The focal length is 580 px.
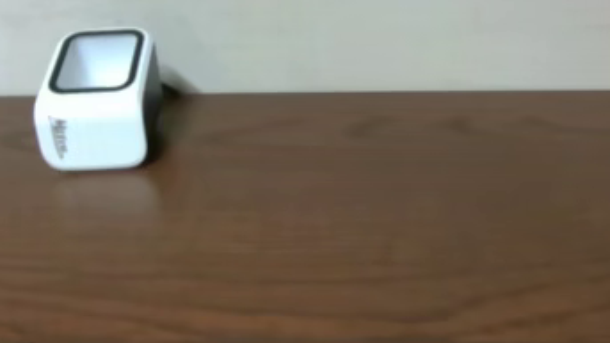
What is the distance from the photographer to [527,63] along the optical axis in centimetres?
58.1

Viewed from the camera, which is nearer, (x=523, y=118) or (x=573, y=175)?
(x=573, y=175)

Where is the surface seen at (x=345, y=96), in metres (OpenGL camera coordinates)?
(0.043, 0.077, -0.597)

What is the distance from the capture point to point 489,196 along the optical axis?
0.427 m

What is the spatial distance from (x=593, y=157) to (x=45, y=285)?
0.424 metres

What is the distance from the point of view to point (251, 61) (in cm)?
60.4

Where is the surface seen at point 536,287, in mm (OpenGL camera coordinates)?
(140, -70, -341)

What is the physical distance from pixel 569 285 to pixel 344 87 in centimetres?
33.4

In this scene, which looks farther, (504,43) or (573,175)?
(504,43)

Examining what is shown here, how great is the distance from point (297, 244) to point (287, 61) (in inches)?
10.51

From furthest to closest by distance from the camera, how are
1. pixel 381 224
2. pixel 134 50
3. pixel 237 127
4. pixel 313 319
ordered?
pixel 237 127 → pixel 134 50 → pixel 381 224 → pixel 313 319

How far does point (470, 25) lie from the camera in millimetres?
567

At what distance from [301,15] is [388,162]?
19.2cm

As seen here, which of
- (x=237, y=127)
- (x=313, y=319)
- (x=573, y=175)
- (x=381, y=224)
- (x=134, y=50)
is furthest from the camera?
(x=237, y=127)

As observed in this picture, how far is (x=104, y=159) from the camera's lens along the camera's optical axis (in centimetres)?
48.1

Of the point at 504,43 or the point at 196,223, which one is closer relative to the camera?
the point at 196,223

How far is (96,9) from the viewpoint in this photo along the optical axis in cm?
58.9

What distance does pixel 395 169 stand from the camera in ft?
1.534

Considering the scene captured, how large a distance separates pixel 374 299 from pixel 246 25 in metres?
0.345

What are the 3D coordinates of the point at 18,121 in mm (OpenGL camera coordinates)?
(-282, 49, -581)

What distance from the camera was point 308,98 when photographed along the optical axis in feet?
1.958

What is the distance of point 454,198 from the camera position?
0.427 m

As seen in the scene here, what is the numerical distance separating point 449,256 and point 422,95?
0.261m
